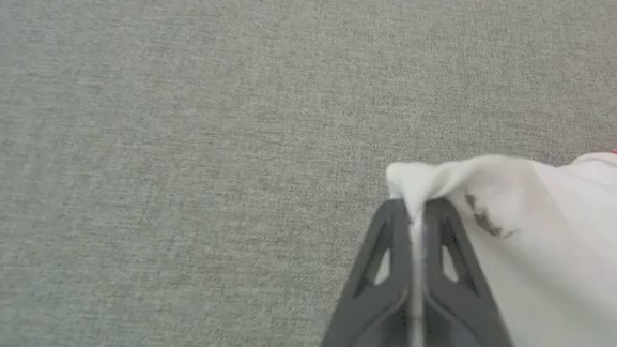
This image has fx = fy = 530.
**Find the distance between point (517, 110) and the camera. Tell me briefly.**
The depth of point (517, 110) is 187 millimeters.

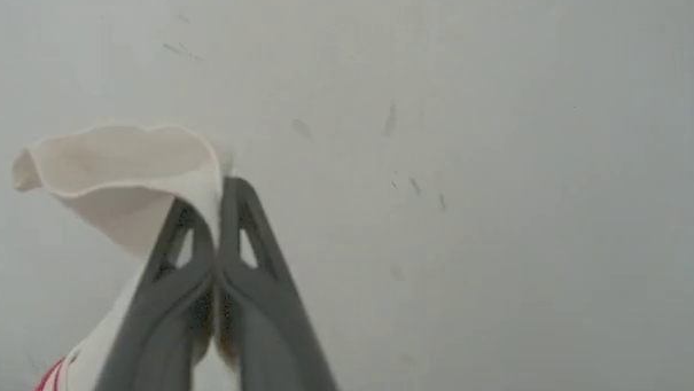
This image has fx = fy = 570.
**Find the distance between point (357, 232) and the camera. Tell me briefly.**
The depth of point (357, 232) is 452 millimeters.

